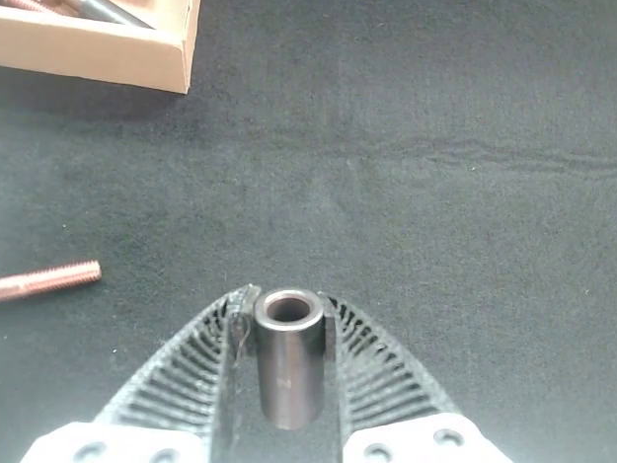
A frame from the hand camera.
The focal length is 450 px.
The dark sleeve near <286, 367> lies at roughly 0.118 m from the camera.
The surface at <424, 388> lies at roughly 0.091 m from the camera.
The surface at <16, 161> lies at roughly 0.217 m from the camera.
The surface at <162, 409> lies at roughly 0.085 m from the camera.
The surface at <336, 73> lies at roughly 0.268 m from the camera.
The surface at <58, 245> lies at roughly 0.212 m from the camera.
